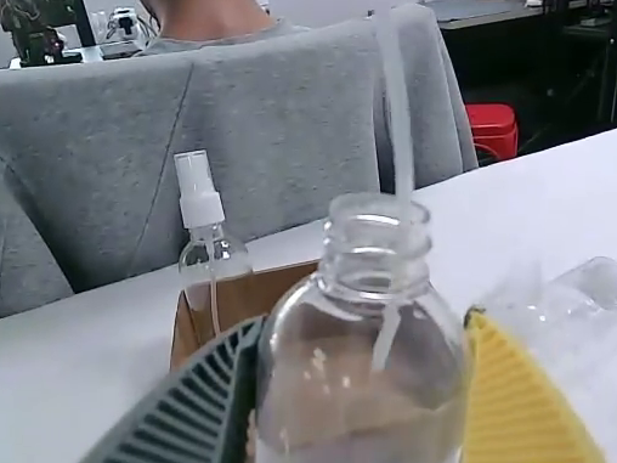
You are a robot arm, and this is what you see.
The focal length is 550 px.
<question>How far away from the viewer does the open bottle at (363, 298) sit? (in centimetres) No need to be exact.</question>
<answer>11</answer>
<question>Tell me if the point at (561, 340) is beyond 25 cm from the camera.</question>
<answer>Yes</answer>
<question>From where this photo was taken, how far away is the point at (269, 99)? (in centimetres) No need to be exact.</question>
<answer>50</answer>
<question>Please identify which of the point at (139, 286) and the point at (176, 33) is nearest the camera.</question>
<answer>point at (139, 286)</answer>
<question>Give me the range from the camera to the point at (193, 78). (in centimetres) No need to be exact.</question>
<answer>48</answer>
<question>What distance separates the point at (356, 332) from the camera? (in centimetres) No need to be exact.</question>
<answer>11</answer>
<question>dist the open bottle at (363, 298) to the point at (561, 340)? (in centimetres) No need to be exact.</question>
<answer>31</answer>
